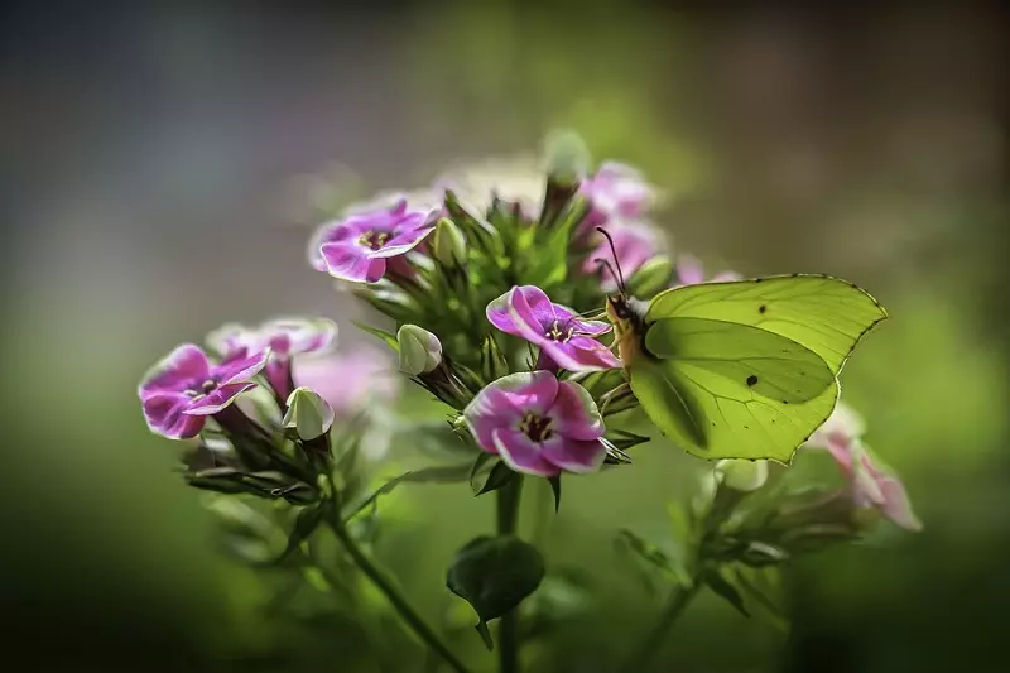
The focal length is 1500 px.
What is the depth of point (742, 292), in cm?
19.6
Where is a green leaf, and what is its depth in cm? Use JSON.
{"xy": [408, 479], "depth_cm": 19.8}
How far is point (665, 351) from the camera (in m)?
0.20
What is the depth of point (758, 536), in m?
0.21
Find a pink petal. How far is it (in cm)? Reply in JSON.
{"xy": [509, 404], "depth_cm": 18.0}
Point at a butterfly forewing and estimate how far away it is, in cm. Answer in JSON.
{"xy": [782, 311], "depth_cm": 20.0}
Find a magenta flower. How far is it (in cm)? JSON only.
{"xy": [538, 424], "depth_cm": 18.1}
